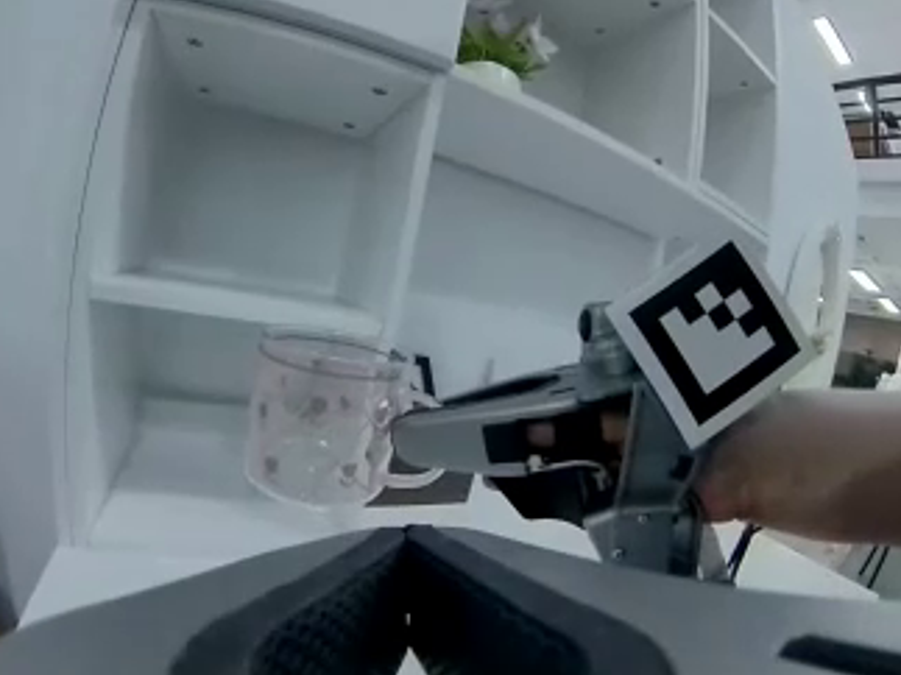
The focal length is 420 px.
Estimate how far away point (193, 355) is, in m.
0.555
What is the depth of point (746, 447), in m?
0.144
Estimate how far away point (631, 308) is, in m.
0.148
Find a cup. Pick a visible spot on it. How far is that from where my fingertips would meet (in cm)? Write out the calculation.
Where the fingertips would meet: at (421, 503), depth: about 11.0 cm
Cup: at (319, 416), depth: about 20.5 cm
Ahead = object depth - fingertip depth = 20.5 - 11.0 = 9.5 cm
Right of the fingertips: about -4.5 cm
Down from the fingertips: about 0.0 cm
Distance = sqrt(ahead^2 + right^2 + down^2) = sqrt(9.5^2 + (-4.5)^2 + 0.0^2) = 10.5 cm
